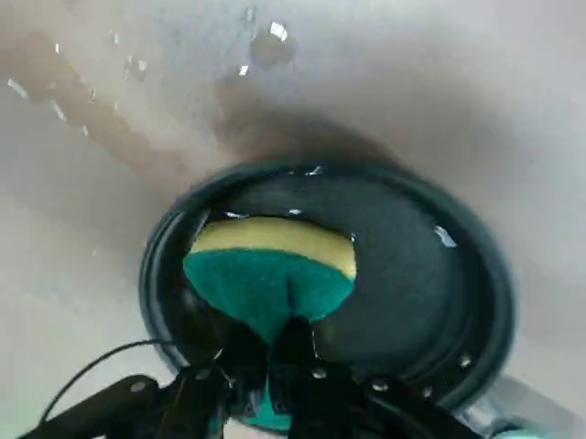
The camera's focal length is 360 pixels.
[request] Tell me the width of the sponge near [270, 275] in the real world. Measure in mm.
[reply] Best guess: 64 millimeters.
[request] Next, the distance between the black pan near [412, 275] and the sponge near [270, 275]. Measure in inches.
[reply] About 2.8 inches apart.
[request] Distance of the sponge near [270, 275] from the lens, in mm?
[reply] Approximately 137 millimeters.
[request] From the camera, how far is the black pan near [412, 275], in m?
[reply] Around 0.165 meters.
